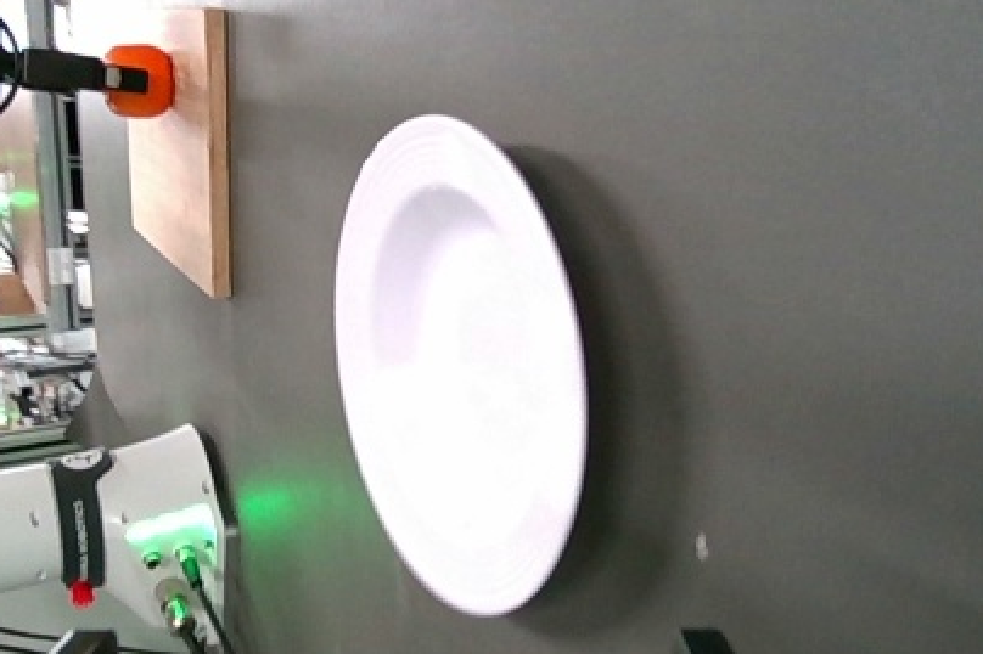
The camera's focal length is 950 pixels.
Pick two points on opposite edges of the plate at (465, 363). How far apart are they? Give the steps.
Physical span ~ 21.3 cm
Edge pixels: (420, 118), (503, 615)
Span in the image = sqrt((503 - 420)**2 + (615 - 118)**2) = 504 px
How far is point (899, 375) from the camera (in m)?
0.258
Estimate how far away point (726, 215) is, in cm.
30.7
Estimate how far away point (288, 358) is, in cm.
69.1
